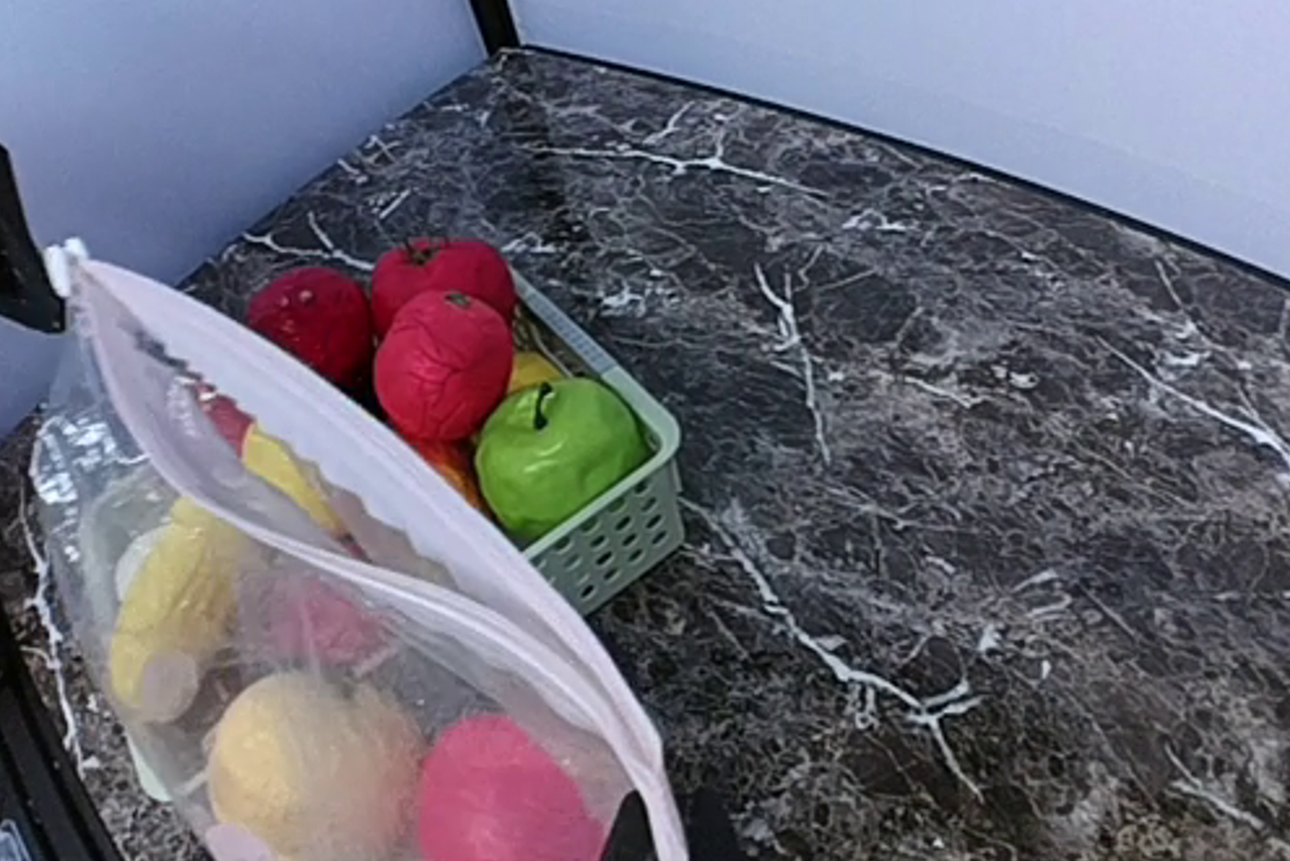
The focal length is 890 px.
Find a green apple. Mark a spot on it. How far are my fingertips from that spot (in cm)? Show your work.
Where the fingertips would meet: at (673, 826), depth ≈ 9.4 cm
Green apple: at (565, 438), depth ≈ 38.3 cm
Ahead = object depth − fingertip depth = 38.3 − 9.4 = 28.9 cm
Right of the fingertips ≈ -4.6 cm
Down from the fingertips ≈ -2.4 cm
Straight-line distance = √(ahead² + right² + down²) = √(28.9² + (-4.6)² + (-2.4)²) = 29.4 cm
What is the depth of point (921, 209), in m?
0.602
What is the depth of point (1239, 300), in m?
0.492
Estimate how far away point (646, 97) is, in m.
0.774
